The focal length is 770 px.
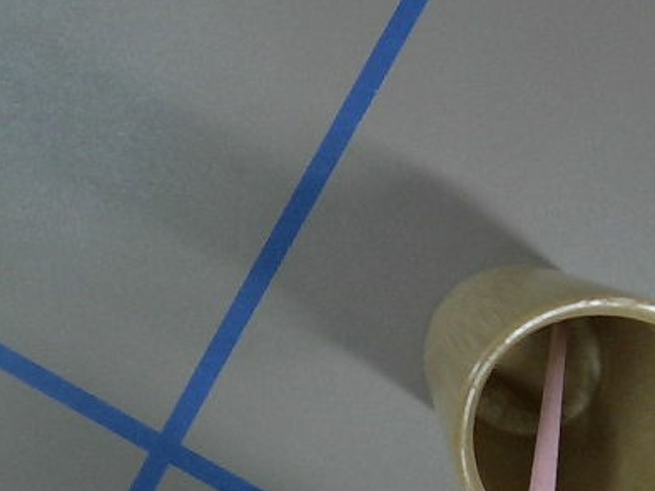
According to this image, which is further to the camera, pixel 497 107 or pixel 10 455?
pixel 10 455

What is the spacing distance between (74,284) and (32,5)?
119 millimetres

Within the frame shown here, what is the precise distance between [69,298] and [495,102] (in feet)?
0.66

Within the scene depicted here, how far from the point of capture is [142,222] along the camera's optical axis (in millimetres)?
336

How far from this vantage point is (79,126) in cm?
33.6

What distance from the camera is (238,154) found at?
0.33m

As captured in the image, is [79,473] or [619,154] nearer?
[619,154]

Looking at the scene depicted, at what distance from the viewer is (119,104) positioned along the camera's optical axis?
1.097 ft

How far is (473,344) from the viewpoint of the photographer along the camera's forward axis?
220 millimetres

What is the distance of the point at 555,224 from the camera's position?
0.32 m

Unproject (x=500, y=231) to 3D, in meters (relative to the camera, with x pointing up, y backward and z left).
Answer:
(0.006, -0.326, -0.074)

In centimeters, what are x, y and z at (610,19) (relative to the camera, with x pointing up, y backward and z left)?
(9.4, -31.8, -11.8)

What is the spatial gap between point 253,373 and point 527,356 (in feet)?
0.39

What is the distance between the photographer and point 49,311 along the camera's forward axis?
13.45 inches

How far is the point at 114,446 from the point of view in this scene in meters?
0.34

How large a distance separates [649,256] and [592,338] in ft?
0.14

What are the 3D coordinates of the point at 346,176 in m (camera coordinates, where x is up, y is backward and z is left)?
(0.029, -0.329, -0.008)

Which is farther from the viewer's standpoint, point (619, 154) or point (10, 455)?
point (10, 455)

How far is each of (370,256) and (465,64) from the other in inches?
3.54

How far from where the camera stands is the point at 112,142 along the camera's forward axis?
0.34 m
